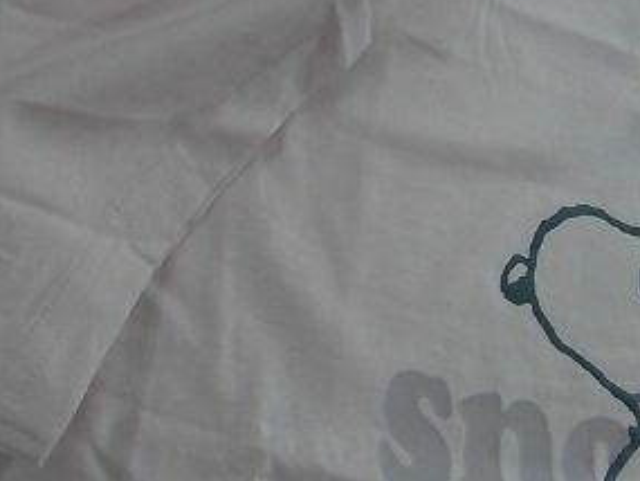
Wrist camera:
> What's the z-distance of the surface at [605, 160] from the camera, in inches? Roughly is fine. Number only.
15
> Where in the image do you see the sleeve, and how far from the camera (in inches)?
[133, 239], 11 in
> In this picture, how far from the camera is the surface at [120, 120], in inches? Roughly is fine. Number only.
11
